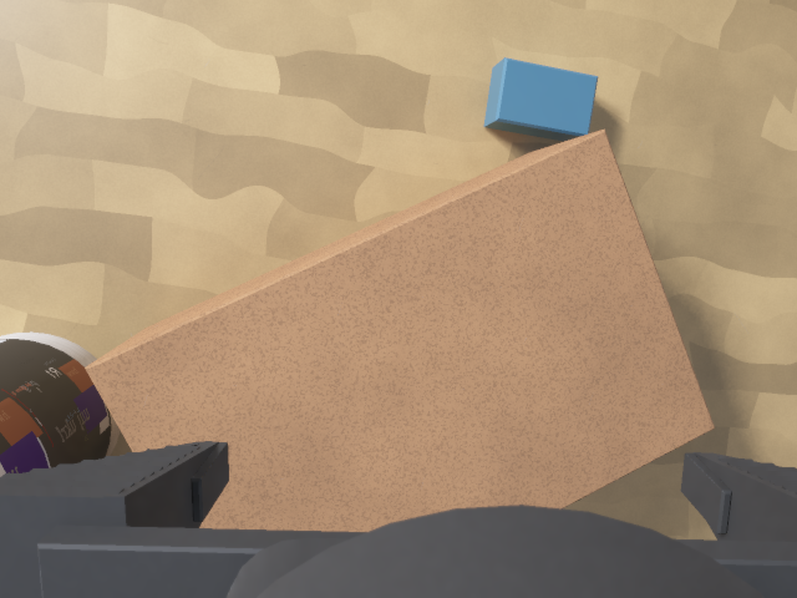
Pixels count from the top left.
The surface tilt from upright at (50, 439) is 0 degrees.
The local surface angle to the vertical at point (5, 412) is 0 degrees.
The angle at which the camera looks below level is 79 degrees.
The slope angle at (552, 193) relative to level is 0 degrees.
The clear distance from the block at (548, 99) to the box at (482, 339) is 0.3 inches.
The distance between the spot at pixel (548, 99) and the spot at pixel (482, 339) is 4.5 inches.
